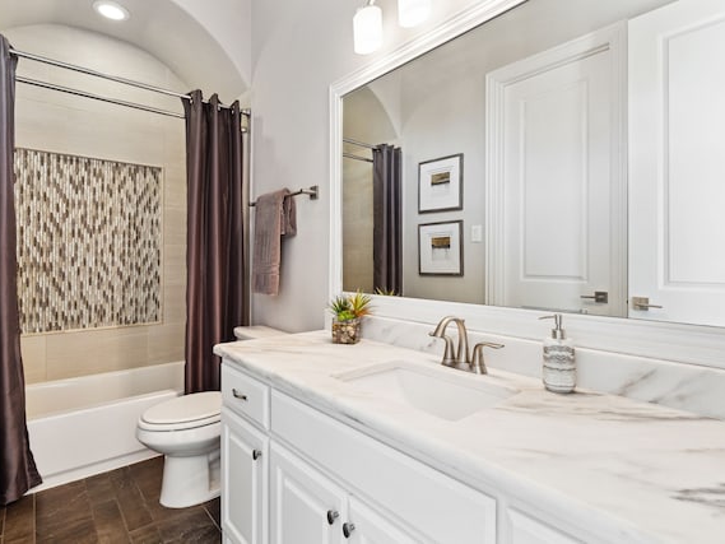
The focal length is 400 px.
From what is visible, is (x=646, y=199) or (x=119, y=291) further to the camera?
(x=119, y=291)

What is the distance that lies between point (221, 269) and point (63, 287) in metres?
1.09

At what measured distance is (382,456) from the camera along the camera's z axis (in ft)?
2.62

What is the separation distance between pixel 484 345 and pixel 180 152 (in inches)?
106

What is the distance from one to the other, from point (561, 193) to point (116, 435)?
7.68 ft

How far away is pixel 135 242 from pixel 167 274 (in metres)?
0.30

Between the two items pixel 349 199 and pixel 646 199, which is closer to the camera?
pixel 646 199

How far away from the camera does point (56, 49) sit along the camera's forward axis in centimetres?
243

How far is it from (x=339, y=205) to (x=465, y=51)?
0.80 meters

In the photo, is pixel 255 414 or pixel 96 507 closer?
pixel 255 414

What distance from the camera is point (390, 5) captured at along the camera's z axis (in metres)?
1.54

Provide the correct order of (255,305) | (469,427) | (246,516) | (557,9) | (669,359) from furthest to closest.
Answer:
1. (255,305)
2. (246,516)
3. (557,9)
4. (669,359)
5. (469,427)

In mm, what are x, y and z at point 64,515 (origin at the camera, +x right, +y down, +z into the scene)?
(-1290, 1052, 1704)

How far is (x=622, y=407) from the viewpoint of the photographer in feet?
2.84

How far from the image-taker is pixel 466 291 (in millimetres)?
1308

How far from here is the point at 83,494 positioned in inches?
73.2

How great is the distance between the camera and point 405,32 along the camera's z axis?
1.49 meters

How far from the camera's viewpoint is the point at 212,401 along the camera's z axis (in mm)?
1966

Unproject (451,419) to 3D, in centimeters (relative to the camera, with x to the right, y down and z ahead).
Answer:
(25, 41, 112)

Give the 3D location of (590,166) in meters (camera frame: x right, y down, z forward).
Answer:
(0.58, -0.27, 1.04)

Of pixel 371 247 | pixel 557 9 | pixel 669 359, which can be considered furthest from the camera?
pixel 371 247

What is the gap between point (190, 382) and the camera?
2.22m

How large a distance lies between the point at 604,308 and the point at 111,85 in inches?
122
